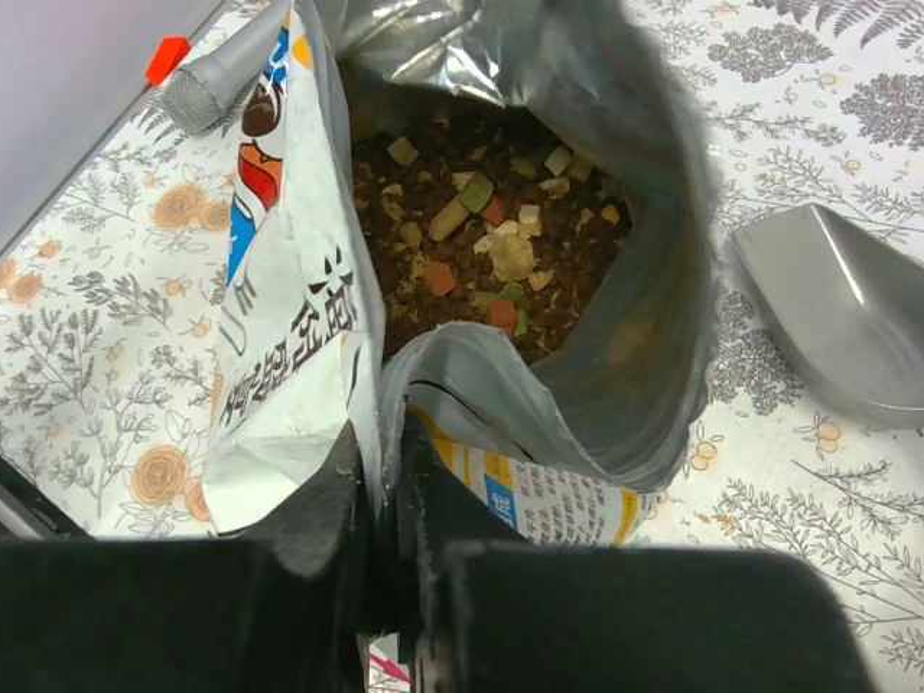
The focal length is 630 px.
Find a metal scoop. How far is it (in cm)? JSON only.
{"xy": [885, 338], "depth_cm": 32.8}
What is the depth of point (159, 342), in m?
0.447
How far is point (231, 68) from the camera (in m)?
0.512
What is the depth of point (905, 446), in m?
0.310
